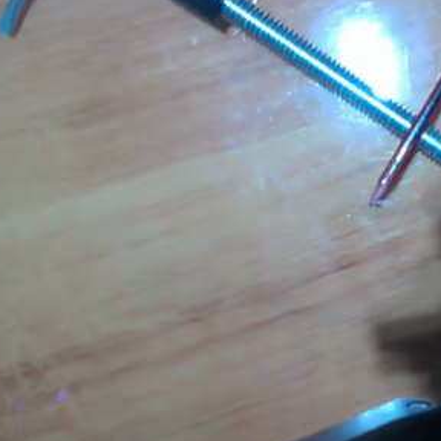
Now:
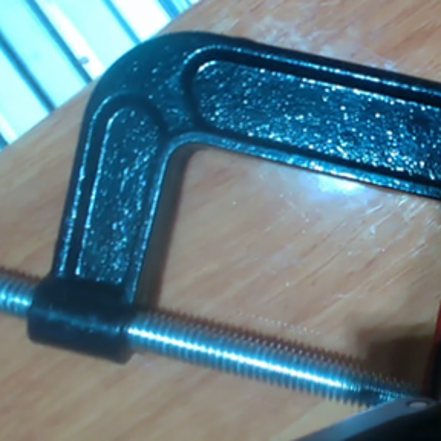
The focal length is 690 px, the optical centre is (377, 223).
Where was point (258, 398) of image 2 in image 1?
[294, 96]
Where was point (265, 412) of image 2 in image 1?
[296, 108]
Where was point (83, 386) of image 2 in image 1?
[171, 42]
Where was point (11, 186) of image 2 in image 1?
out of view
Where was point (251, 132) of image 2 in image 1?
out of view
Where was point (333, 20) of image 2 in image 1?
out of view
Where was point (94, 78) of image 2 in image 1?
out of view
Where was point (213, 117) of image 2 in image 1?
out of view
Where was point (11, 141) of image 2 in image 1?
out of view
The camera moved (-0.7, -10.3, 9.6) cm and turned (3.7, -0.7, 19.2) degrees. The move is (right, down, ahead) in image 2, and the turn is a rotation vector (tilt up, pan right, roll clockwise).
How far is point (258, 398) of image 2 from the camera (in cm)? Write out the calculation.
Same point in image 1: (294, 96)
Lens distortion: small
Corrected for the turn = (294, 96) rotated by (-3.7, 0.7, -19.2) degrees = (274, 173)
Shift in y = 173 - 398 = -225 px
Pixels from centre = 173 - 223 = -50 px
Depth = (focal length * move down - pixels from centre * move ahead) / shift = (690 * (-10.3) - (-50) * 9.6) / (-225) = (-7107 - (-480)) / (-225) = -6627 / (-225) = 29.5 cm
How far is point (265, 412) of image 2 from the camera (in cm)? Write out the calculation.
Same point in image 1: (296, 108)
Lens distortion: small
Corrected for the turn = (296, 108) rotated by (-3.7, 0.7, -19.2) degrees = (279, 184)
Shift in y = 184 - 412 = -228 px
Pixels from centre = 184 - 223 = -39 px
Depth = (focal length * move down - pixels from centre * move ahead) / shift = (690 * (-10.3) - (-39) * 9.6) / (-228) = (-7107 - (-374.4)) / (-228) = -6732.6 / (-228) = 29.5 cm
